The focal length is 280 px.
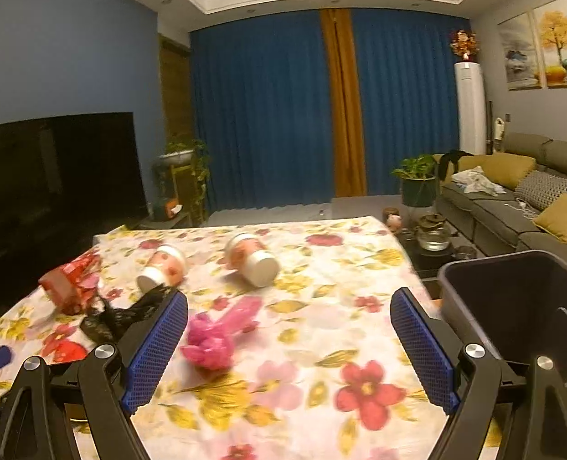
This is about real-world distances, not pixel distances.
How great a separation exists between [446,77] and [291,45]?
1904mm

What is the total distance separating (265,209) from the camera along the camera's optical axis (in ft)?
11.14

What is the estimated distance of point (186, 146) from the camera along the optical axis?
227.7 cm

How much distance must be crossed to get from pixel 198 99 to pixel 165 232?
9.656ft

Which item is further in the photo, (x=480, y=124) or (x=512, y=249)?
(x=480, y=124)

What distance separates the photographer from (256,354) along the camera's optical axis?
29.7 centimetres

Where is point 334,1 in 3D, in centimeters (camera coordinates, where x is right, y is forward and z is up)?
(56.6, 234.8, 254.9)

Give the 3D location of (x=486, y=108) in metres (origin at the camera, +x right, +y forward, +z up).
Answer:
(2.446, 2.516, 1.444)

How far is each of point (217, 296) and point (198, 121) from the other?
3248 mm

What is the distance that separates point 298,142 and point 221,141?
0.93m

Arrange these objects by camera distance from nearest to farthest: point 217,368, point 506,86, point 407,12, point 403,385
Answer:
point 403,385
point 217,368
point 506,86
point 407,12

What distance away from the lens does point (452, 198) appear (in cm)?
213.4

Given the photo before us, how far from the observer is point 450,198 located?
218.7 centimetres

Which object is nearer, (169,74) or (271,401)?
(271,401)

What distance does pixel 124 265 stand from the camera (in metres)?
0.55

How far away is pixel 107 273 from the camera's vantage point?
520 millimetres

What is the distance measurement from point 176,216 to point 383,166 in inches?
92.17

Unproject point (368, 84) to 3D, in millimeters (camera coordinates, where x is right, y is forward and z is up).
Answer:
(974, 2824, 1671)

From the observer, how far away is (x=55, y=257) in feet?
3.63

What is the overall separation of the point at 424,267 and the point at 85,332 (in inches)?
42.06

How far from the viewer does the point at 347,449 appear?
174 mm

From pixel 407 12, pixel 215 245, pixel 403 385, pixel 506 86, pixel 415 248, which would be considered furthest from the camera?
pixel 407 12

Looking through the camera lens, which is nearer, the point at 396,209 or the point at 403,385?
the point at 403,385
